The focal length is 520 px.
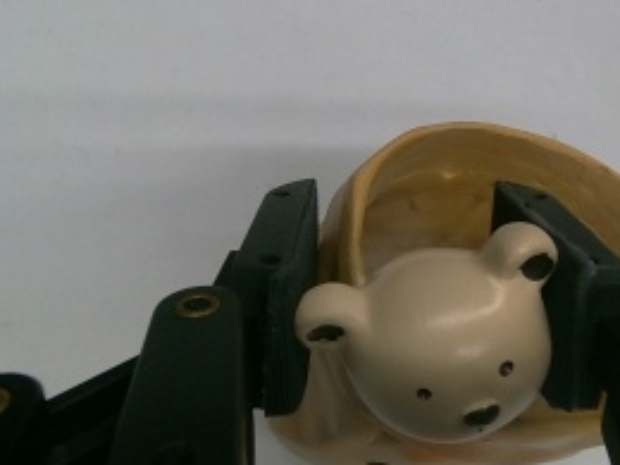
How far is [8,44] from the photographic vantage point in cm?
18.8

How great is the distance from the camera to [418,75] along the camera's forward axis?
0.685ft

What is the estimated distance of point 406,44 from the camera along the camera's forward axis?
0.213 metres

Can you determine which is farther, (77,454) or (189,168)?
(189,168)

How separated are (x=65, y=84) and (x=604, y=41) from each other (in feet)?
0.765

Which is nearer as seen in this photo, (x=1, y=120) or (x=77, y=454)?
(x=77, y=454)

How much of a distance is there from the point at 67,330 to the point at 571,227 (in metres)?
0.140

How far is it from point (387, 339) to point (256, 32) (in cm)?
16.1

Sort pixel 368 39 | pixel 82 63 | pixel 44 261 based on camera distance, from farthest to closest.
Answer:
pixel 368 39
pixel 82 63
pixel 44 261

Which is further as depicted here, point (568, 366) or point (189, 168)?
point (189, 168)

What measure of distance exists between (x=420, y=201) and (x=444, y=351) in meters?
0.082

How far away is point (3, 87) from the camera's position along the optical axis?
0.597ft

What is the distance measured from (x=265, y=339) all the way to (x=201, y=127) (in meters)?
0.123

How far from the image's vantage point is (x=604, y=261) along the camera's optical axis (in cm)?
7.6

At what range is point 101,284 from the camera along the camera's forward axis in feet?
0.542

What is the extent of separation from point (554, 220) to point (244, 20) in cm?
15.8

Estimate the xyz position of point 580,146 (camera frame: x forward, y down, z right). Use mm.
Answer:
(209, -37, 116)

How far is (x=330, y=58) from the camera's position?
20.5cm

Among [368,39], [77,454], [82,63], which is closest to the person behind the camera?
[77,454]

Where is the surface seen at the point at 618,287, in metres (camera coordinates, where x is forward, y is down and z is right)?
(0.075, 0.009, 0.048)

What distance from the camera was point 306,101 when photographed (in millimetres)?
197

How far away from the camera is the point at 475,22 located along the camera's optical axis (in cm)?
22.3

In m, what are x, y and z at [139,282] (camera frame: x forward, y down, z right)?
(0.167, 0.015, -0.052)
